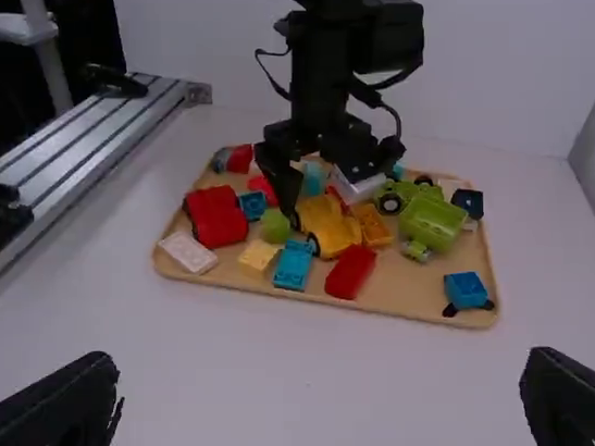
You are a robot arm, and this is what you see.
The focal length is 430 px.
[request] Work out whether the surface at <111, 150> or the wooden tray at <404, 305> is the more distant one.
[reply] surface at <111, 150>
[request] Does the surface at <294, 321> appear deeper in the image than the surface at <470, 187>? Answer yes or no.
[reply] No
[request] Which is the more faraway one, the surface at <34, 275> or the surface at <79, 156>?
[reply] surface at <79, 156>
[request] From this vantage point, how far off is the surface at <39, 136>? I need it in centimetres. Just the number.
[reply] 59.5
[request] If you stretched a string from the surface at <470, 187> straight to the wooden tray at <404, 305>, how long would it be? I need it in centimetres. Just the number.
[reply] 25.2
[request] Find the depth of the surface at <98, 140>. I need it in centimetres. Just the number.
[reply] 59.8
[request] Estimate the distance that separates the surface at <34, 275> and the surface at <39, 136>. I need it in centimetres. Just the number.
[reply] 23.5
